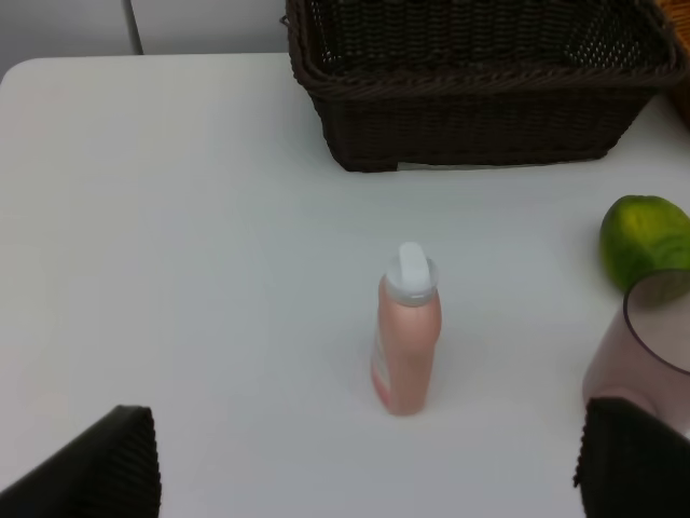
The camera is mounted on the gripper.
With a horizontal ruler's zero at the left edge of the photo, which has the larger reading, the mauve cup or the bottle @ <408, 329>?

the mauve cup

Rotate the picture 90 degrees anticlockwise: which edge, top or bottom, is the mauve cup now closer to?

top

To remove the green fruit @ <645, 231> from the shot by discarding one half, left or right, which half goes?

right

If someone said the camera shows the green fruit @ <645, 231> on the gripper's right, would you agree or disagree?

agree

